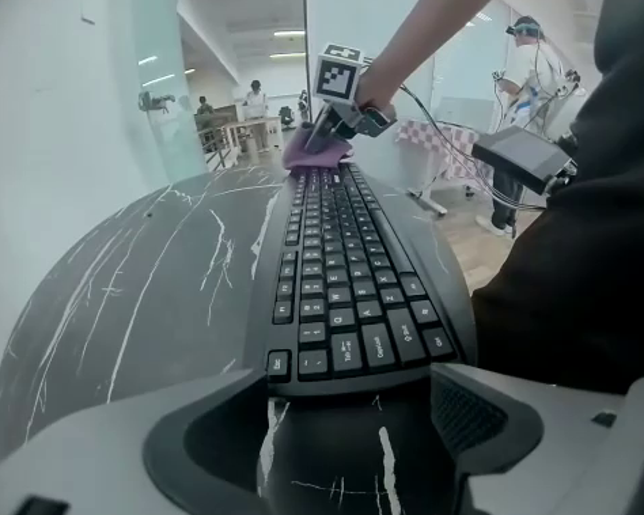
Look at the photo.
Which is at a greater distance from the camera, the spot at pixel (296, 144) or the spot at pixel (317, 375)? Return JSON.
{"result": "spot at pixel (296, 144)"}
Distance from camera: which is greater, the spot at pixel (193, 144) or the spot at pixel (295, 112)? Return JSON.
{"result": "spot at pixel (295, 112)"}
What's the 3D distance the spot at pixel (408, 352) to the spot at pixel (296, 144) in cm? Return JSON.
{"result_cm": 40.2}
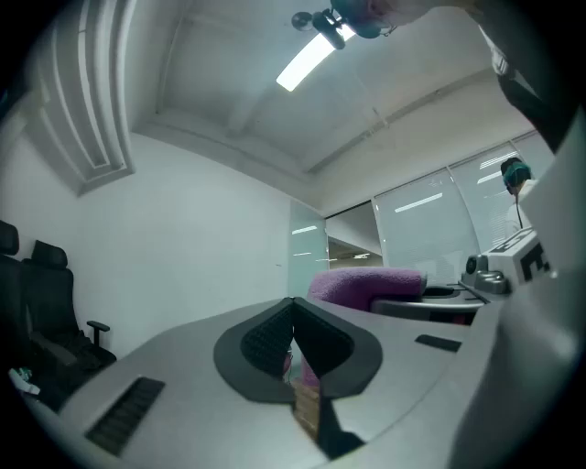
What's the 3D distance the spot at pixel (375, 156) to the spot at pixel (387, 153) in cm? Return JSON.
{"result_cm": 19.2}
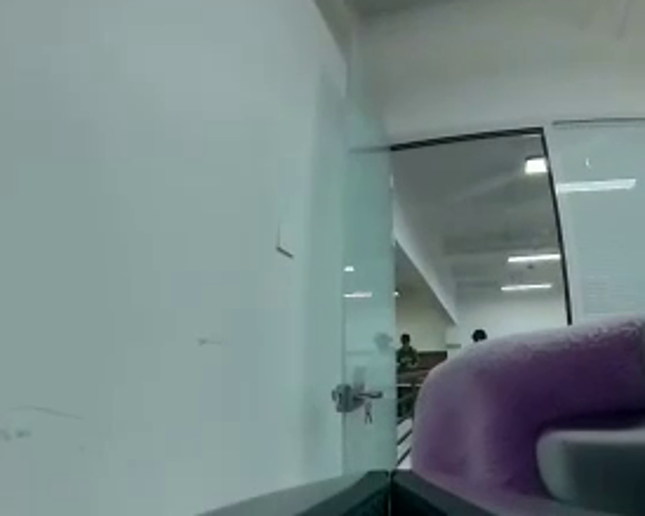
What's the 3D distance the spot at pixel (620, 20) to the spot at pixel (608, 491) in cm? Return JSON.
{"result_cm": 276.4}
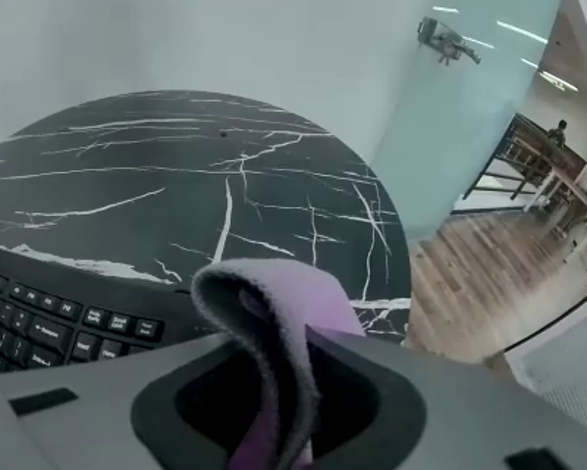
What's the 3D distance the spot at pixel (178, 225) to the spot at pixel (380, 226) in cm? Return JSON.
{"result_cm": 22.9}
